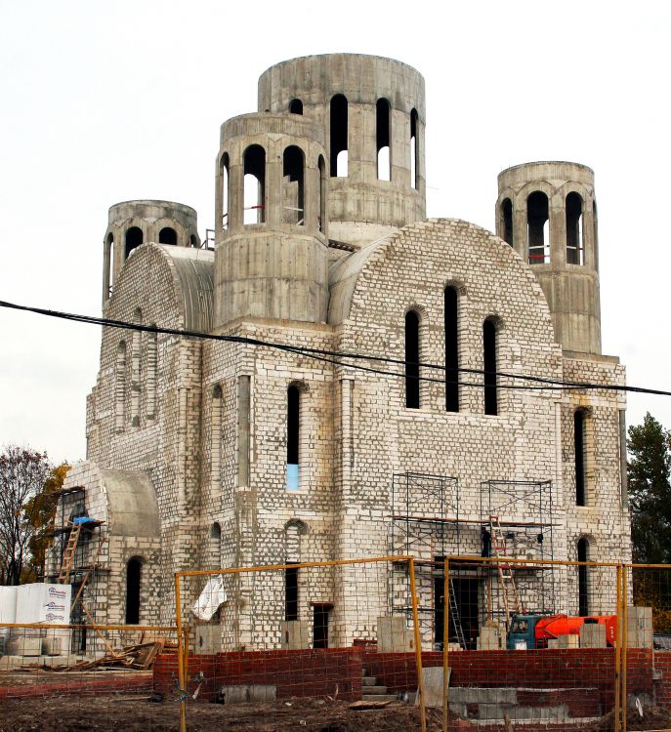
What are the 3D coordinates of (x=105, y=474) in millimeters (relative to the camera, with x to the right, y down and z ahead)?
(-5957, 2827, 39594)

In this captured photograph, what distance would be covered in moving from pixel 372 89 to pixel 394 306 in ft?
27.7

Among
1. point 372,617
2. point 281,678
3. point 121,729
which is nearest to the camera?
point 121,729

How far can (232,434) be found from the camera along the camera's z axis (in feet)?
120

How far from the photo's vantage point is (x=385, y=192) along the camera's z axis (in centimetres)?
4312

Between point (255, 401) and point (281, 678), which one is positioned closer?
point (281, 678)

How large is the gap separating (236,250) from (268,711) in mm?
17540

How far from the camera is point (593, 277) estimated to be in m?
42.9

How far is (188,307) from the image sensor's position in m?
39.3

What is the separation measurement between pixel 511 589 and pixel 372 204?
11944mm

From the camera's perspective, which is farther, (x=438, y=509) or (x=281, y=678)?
(x=438, y=509)

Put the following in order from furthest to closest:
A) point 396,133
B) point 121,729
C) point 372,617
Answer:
point 396,133 → point 372,617 → point 121,729

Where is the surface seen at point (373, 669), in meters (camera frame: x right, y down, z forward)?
(0.65, 5.14, 25.86)

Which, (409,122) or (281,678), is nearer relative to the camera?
(281,678)

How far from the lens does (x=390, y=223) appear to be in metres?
43.1

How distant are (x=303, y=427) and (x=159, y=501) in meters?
4.71

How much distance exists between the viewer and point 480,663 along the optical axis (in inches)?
986

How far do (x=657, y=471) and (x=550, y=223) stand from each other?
23.3 metres

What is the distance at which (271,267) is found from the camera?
37594 millimetres

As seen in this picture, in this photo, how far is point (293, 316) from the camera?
37469 millimetres

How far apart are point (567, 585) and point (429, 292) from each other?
8.15 meters

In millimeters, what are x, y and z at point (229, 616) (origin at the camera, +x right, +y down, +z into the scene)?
(-2473, 5820, 35438)

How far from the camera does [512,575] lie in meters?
37.3
